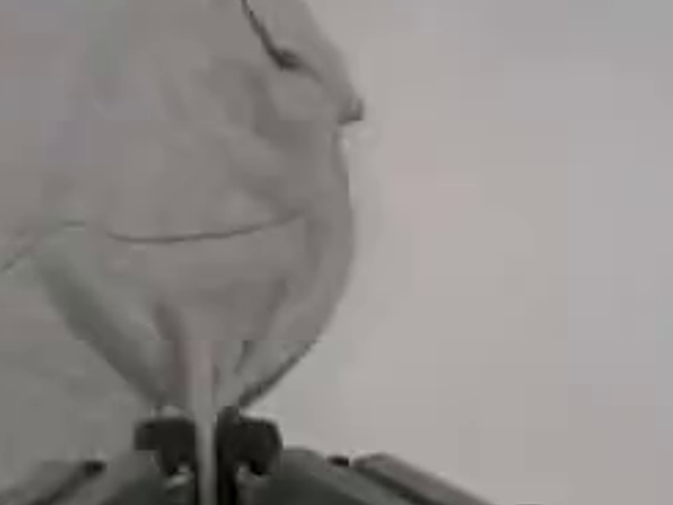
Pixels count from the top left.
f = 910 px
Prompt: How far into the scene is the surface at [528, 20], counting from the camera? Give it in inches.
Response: Close to 21.9 in.

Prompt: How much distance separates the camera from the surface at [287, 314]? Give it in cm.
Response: The camera is 27.8 cm from the surface at [287, 314].

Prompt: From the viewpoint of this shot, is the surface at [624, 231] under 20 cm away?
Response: no

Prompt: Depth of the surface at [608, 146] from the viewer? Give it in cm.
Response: Roughly 41.2 cm from the viewpoint.

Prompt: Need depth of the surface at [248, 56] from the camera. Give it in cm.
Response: The depth is 43.7 cm.

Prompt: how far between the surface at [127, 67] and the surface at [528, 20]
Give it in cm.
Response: Around 25.2 cm.

